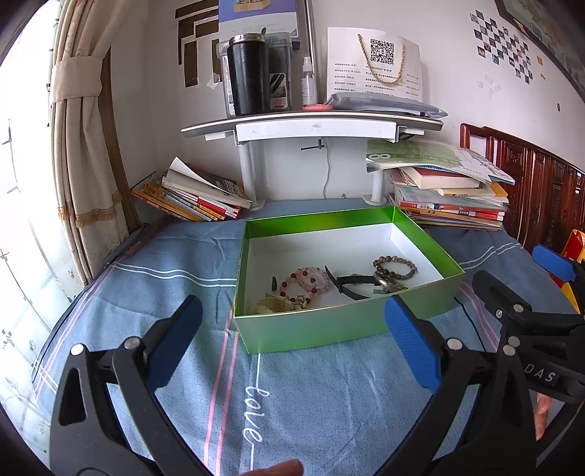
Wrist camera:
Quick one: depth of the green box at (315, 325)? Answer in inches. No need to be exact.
9 inches

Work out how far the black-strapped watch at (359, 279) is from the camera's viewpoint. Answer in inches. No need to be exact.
12 inches

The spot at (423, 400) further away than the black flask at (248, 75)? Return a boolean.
false

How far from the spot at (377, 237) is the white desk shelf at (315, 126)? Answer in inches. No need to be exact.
10 inches

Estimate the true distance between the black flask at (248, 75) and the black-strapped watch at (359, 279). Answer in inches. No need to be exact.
15 inches

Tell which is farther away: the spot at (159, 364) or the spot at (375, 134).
the spot at (375, 134)

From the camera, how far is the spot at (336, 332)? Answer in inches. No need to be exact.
9 inches

